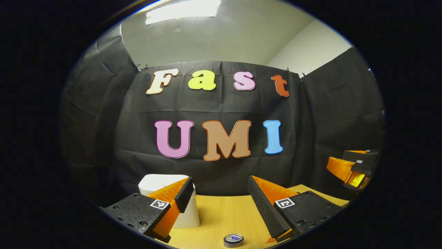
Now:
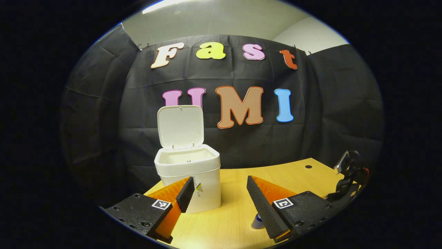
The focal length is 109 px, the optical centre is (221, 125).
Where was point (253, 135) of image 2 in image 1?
[240, 168]
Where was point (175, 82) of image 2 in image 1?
[167, 112]
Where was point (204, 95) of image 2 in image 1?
[192, 129]
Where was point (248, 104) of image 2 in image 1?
[235, 138]
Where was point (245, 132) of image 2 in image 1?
[232, 165]
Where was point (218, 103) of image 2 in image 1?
[205, 137]
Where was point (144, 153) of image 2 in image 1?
[135, 173]
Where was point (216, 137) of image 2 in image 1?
[202, 169]
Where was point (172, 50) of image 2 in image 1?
[167, 77]
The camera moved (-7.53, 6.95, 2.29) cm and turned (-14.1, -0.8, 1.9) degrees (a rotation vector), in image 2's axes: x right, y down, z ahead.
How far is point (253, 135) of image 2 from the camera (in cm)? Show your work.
Same point in image 1: (240, 168)
Lens distortion: too large to triangulate
Depth ≈ 71.9 cm
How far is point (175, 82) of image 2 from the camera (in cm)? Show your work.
Same point in image 1: (167, 112)
Lens distortion: too large to triangulate
Depth ≈ 65.2 cm
